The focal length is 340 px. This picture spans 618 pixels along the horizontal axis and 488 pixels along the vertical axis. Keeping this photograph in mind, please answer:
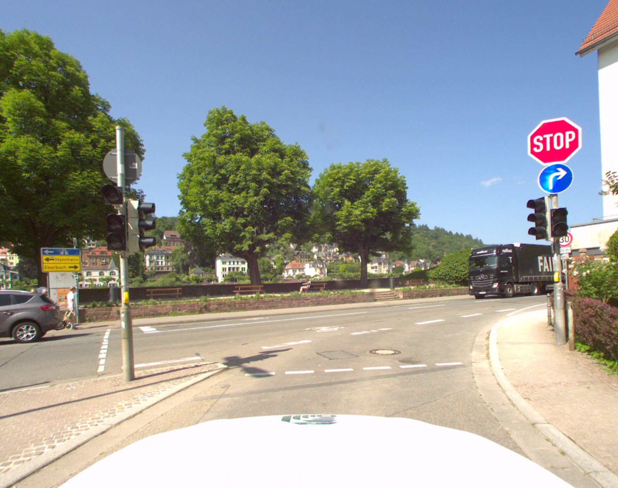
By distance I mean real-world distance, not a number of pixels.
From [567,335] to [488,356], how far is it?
1.41 metres

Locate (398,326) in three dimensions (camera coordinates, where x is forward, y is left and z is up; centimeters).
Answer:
(1112, -300, -274)

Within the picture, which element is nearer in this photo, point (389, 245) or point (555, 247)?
point (555, 247)

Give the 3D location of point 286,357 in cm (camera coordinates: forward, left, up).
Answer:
(687, 49, -236)

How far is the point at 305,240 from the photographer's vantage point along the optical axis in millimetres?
27683

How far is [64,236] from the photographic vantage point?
2233 centimetres

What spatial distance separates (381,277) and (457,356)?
30669mm

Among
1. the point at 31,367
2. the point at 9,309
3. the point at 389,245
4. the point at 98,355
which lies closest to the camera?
the point at 31,367

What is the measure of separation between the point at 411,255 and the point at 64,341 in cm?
2894

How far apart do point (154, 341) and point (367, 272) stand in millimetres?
27275

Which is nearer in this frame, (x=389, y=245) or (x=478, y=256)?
(x=478, y=256)

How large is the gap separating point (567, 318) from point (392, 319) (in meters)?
7.11

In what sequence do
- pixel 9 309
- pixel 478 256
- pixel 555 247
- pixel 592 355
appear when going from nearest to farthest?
pixel 592 355, pixel 9 309, pixel 555 247, pixel 478 256

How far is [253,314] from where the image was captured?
57.9 feet

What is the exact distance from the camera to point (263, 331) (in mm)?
10789

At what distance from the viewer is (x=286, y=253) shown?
25.9 m

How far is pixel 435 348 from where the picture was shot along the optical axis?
7495mm

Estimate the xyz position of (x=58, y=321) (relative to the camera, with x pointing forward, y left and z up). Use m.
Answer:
(10.74, 8.22, -2.50)

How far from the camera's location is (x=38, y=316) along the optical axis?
1047cm

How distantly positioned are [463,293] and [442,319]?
20516 millimetres

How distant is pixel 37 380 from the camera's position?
5.65m

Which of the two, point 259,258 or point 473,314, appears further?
point 259,258

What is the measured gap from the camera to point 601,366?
4856 mm
